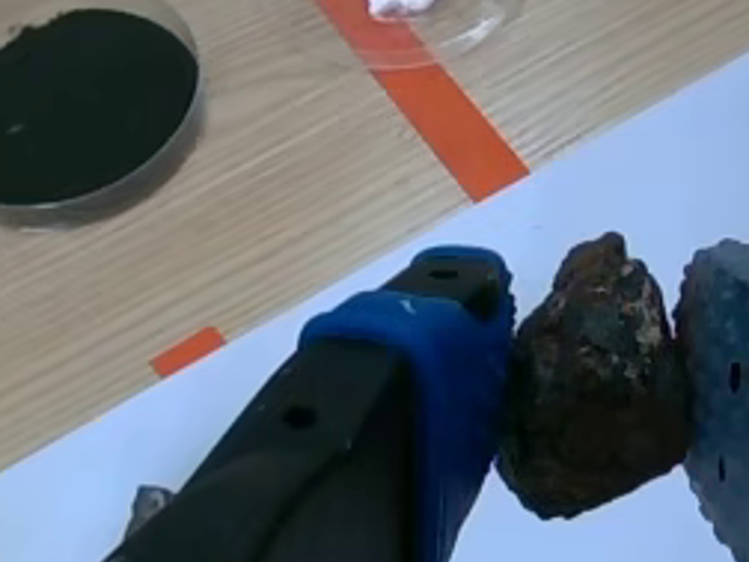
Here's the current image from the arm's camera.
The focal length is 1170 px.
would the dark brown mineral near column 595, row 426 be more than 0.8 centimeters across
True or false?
true
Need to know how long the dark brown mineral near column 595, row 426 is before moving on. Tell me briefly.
Estimated 3 centimeters.
